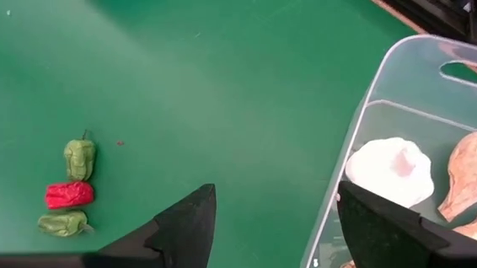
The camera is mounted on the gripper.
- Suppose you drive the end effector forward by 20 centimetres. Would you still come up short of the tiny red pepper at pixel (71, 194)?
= no
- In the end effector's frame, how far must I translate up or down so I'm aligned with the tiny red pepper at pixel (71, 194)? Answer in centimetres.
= 6.0 down
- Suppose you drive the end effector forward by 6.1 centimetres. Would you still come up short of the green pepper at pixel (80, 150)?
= yes
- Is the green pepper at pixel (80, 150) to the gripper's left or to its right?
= left
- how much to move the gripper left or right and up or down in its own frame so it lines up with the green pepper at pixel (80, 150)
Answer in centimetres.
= 15.6 to the left, then 2.8 down
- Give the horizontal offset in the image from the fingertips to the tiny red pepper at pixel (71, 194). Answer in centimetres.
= 15.9 to the left
